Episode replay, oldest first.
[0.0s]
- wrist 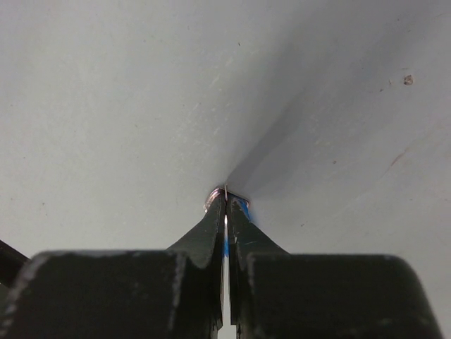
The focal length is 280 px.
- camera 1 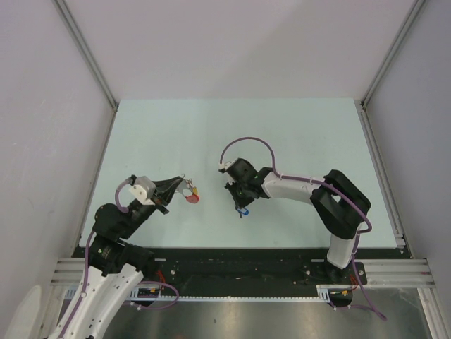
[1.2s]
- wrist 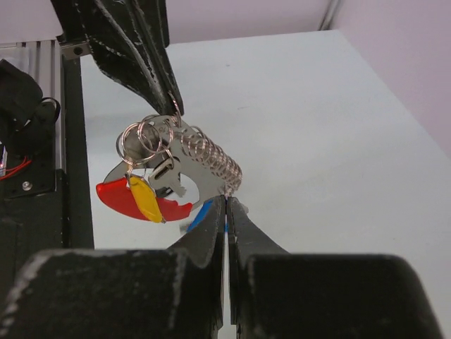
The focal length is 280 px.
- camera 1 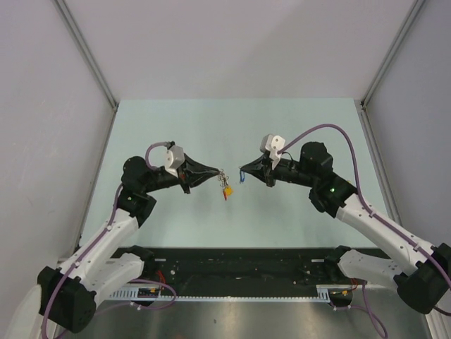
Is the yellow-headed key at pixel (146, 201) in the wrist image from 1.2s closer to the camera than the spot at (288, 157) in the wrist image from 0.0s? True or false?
False
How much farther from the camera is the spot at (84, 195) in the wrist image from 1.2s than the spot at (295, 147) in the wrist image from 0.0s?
31.3 cm
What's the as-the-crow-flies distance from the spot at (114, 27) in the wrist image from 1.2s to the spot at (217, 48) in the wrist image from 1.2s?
Approx. 56.9 cm
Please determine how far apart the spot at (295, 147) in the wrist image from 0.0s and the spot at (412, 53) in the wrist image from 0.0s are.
Approx. 6.2 cm
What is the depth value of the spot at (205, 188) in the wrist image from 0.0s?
Approx. 15.5 cm
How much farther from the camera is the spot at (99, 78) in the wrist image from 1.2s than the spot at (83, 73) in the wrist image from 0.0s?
46.0 cm
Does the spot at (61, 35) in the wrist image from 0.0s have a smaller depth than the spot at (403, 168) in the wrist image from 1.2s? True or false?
True
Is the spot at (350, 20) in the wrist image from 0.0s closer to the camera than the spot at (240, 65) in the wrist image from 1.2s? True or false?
True
